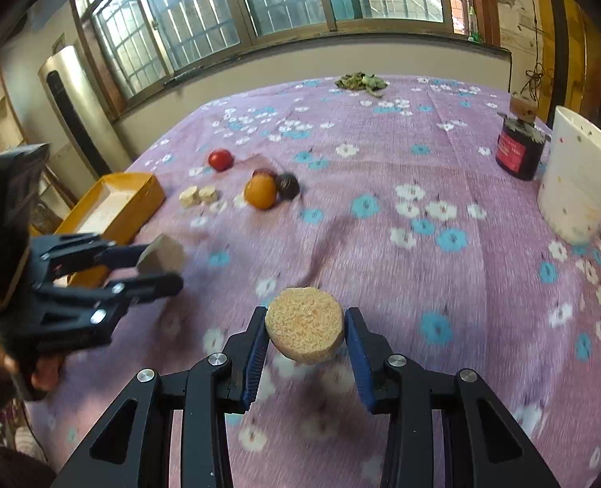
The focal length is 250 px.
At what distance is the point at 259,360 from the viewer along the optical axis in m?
0.091

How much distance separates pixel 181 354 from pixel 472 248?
23.0 centimetres

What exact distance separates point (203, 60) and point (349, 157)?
5.148 ft

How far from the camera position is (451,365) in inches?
4.26

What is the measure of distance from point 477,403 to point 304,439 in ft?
0.313

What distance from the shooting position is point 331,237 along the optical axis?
0.189 m

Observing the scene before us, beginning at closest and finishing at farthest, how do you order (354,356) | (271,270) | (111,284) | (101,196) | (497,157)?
(354,356)
(111,284)
(271,270)
(497,157)
(101,196)

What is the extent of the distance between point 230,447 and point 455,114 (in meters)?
0.481

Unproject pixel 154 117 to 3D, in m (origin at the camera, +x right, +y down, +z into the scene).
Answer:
(-1.078, -0.941, 1.394)

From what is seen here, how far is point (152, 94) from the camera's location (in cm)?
125.2

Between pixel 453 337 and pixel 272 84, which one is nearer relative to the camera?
pixel 453 337

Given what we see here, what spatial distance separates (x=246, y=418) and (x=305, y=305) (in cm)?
8.3

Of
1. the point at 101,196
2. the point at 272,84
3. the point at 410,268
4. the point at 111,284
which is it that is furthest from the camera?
the point at 272,84

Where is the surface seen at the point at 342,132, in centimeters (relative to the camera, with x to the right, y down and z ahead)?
(5.6, -15.0, 30.3)

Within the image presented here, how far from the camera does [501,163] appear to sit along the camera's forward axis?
0.651 feet

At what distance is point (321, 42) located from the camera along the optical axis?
0.900 meters

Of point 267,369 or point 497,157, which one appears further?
point 497,157

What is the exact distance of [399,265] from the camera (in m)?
0.160

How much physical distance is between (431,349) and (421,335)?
1.1cm

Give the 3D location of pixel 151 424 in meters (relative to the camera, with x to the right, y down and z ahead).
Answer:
(-0.042, 0.050, 0.045)

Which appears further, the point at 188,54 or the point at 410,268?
the point at 188,54

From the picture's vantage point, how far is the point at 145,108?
134.4 centimetres

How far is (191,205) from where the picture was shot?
264 mm
